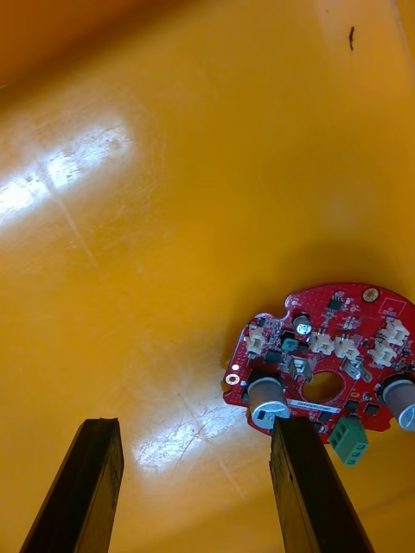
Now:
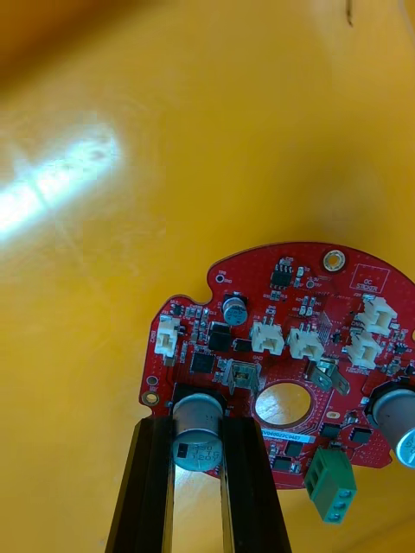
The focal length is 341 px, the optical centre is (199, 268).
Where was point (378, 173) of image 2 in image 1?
[370, 188]
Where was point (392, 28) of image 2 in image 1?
[392, 53]
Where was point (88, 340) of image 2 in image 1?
[93, 330]
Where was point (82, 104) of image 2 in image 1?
[97, 111]
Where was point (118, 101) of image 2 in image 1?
[131, 110]
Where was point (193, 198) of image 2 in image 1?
[196, 204]
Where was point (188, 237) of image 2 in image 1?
[190, 239]
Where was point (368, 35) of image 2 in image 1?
[369, 59]
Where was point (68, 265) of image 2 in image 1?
[78, 260]
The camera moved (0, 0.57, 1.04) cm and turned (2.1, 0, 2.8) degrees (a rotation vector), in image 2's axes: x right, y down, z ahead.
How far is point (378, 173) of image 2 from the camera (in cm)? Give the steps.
Match in image 1: (370, 188)
Lens distortion: small
With the camera's turn undone = (370, 188) rotated by (-2.1, 0, -2.8) degrees = (365, 193)
Disparity in y = 193 - 173 = 20 px
Pixels from centre = 193 - 268 = -75 px
Depth = (focal length * move down - pixels from centre * move ahead) / disparity = (341 * 0.57 - (-75) * 1.04) / 20 = (194.37 - (-78)) / 20 = 272.37 / 20 = 13.6 cm
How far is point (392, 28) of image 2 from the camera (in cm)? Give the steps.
Match in image 1: (392, 53)
Lens distortion: small
With the camera's turn undone = (392, 53) rotated by (-2.1, 0, -2.8) degrees = (377, 61)
Disparity in y = 61 - 28 = 33 px
Pixels from centre = 61 - 268 = -207 px
Depth = (focal length * move down - pixels from centre * move ahead) / disparity = (341 * 0.57 - (-207) * 1.04) / 33 = (194.37 - (-215.28)) / 33 = 409.65 / 33 = 12.4 cm
